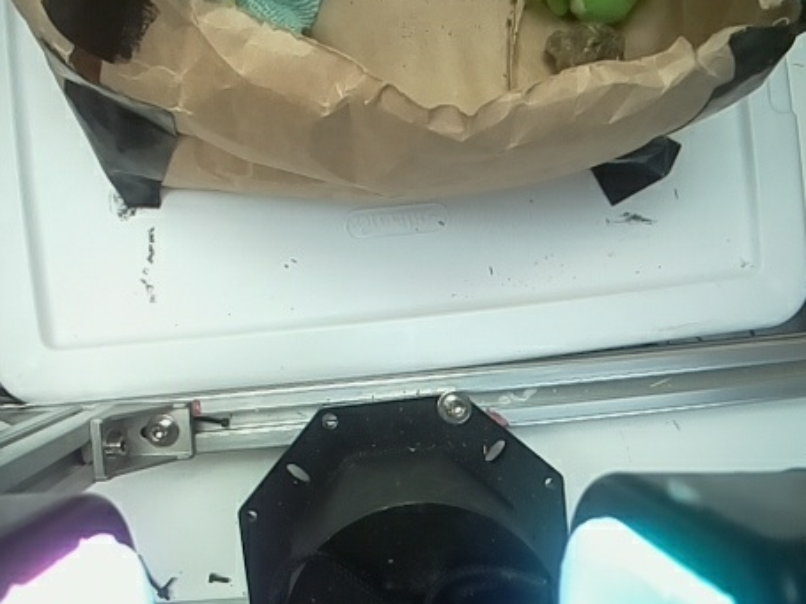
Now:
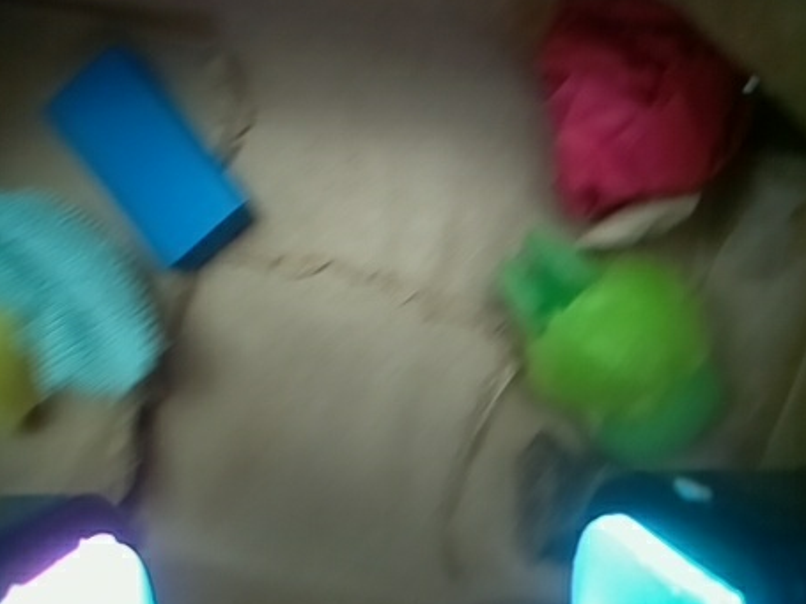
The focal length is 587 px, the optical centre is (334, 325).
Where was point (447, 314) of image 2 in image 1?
out of view
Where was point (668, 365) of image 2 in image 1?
out of view
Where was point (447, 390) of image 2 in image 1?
[485, 30]
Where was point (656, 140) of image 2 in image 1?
out of view
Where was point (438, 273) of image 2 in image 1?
out of view
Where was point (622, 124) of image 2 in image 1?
out of view
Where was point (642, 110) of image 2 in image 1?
out of view
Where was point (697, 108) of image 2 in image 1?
out of view
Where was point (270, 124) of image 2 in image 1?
out of view
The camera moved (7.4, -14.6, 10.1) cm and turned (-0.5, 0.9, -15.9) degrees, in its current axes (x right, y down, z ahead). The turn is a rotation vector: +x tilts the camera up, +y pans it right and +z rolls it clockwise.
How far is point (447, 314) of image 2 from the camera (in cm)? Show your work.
In image 1: out of view, so can't triangulate
Depth ≈ 18.6 cm
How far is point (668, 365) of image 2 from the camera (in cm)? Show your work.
In image 1: out of view, so can't triangulate
Depth ≈ 13.9 cm
